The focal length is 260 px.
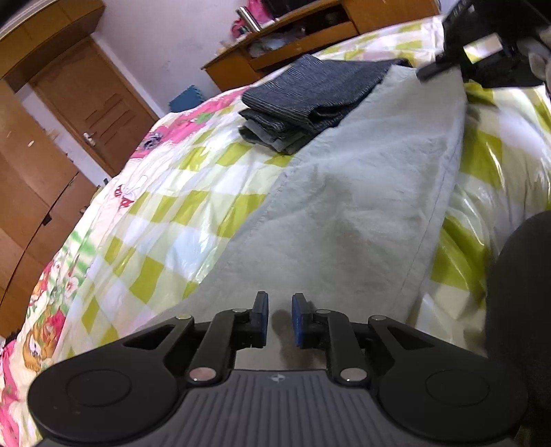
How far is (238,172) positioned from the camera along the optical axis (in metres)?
0.326

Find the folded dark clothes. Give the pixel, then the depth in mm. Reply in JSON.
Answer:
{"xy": [309, 96], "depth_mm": 305}

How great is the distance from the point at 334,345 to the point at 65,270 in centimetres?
96.1

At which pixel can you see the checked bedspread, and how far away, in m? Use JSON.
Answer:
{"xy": [165, 220], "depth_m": 0.354}

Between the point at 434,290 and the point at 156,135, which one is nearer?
the point at 434,290

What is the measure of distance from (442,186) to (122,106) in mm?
3096

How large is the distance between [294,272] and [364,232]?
2.14 inches

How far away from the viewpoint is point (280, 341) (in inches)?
5.96

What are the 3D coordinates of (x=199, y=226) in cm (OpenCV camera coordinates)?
(-9.1, -1.3, 29.0)

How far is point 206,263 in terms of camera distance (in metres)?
0.250

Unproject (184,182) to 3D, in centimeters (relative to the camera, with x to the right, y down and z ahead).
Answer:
(-15.7, -9.2, 40.9)

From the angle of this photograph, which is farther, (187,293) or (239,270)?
(187,293)

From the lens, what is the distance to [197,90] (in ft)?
6.682

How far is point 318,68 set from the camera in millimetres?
363

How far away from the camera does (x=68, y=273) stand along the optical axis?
60.5cm

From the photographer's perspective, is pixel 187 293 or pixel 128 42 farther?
pixel 128 42

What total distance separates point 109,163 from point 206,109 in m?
2.081

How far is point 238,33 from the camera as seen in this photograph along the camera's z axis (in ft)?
4.002

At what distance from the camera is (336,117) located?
0.263m
